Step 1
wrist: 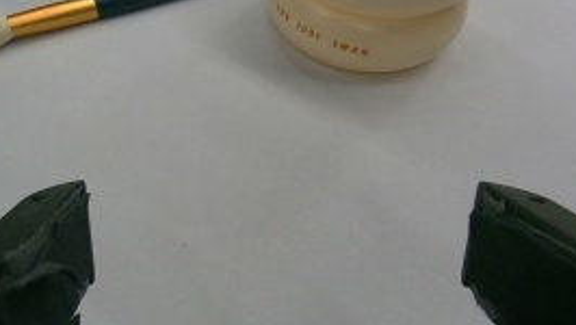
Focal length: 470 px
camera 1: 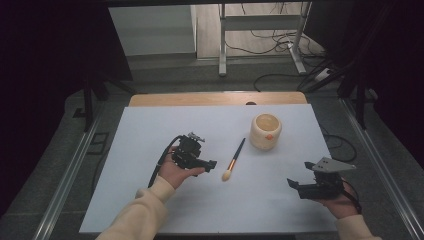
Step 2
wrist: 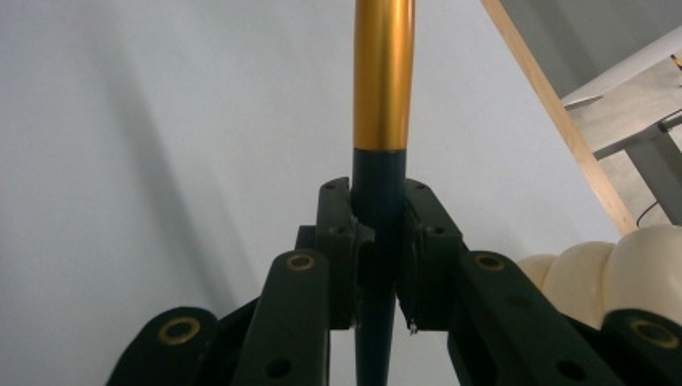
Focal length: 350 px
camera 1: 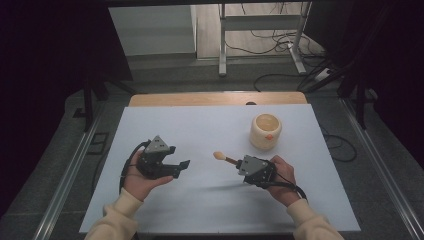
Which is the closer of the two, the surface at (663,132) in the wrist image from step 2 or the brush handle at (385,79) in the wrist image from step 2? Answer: the brush handle at (385,79) in the wrist image from step 2
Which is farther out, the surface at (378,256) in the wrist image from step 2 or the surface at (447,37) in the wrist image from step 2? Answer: the surface at (447,37) in the wrist image from step 2
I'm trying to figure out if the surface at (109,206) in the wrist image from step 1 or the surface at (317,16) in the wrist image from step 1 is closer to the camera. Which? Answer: the surface at (109,206) in the wrist image from step 1
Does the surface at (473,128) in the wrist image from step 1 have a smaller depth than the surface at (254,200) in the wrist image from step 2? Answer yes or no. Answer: no
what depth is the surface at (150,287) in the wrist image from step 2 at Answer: 14.1cm
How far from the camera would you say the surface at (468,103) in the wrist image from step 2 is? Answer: 29.8cm
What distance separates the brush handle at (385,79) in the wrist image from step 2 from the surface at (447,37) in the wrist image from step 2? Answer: 28.9cm
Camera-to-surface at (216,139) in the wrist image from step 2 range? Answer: 17.9cm
